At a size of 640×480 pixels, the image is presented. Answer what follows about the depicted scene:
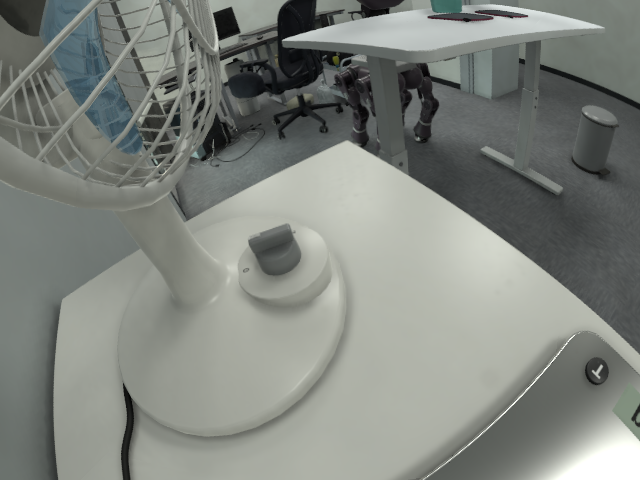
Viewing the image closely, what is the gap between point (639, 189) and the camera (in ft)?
3.94

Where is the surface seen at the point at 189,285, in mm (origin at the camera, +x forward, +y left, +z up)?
(194, 87, -30)

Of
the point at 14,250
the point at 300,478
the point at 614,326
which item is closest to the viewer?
the point at 300,478

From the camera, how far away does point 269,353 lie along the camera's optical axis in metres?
0.19

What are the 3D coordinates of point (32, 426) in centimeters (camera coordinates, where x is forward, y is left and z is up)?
(16.5, 26.9, -17.5)

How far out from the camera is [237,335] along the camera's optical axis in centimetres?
19.3

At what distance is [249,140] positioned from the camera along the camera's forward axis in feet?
8.49

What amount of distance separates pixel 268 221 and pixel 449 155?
1.81m

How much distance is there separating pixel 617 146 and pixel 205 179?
3.22 meters

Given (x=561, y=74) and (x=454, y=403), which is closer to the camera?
(x=454, y=403)

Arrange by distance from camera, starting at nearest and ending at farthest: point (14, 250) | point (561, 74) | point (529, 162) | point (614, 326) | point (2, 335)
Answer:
point (2, 335) < point (14, 250) < point (614, 326) < point (529, 162) < point (561, 74)

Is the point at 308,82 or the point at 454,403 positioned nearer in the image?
the point at 454,403

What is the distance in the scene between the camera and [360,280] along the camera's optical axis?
0.788 feet

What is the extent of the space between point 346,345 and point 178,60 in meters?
0.24

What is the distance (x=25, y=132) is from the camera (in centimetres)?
9.9

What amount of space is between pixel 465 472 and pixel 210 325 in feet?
0.59

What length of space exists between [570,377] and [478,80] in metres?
2.92

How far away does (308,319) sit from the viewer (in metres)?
0.20

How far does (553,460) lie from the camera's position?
0.332 ft

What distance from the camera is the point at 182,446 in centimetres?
16.8

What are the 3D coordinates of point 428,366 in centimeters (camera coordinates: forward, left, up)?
(17.9, -6.9, -8.0)

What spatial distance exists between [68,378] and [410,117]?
251.5 centimetres

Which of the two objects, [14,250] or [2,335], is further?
[14,250]
